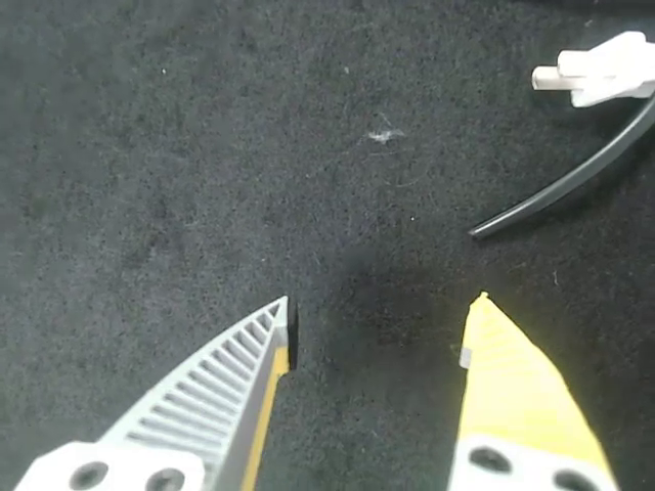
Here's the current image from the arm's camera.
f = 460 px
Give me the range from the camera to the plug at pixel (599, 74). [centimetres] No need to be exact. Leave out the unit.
12
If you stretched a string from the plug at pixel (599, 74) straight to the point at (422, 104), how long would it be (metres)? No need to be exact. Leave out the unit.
0.05
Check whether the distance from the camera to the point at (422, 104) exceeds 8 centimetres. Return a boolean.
true
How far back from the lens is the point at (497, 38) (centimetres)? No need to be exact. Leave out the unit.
14
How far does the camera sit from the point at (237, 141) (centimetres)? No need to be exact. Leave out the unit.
14
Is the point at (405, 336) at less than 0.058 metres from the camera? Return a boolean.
false
